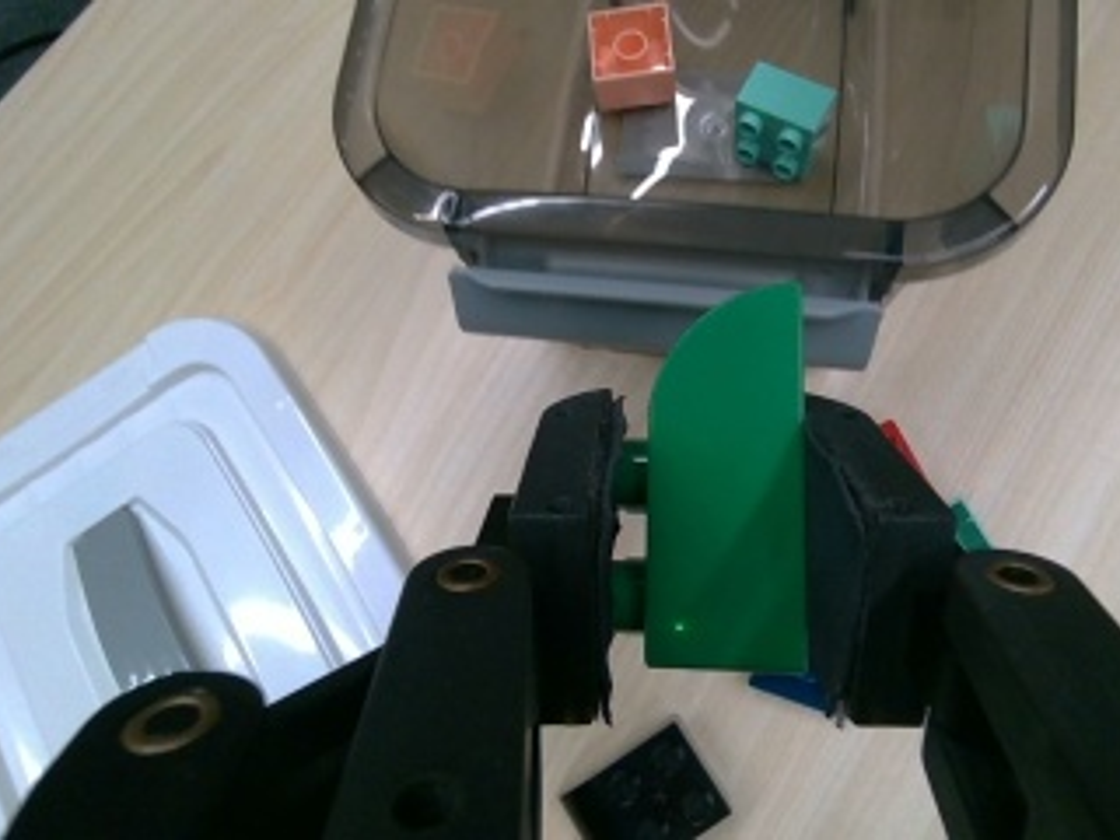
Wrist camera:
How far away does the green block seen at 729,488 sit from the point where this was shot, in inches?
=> 3.7 inches
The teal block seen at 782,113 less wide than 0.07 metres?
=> Yes
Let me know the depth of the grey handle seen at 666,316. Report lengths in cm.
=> 16.2 centimetres
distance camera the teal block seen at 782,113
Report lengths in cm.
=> 27.0 centimetres
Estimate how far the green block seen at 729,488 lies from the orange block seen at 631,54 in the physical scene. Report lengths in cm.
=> 25.9 centimetres
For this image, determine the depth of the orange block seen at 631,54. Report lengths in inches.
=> 11.9 inches
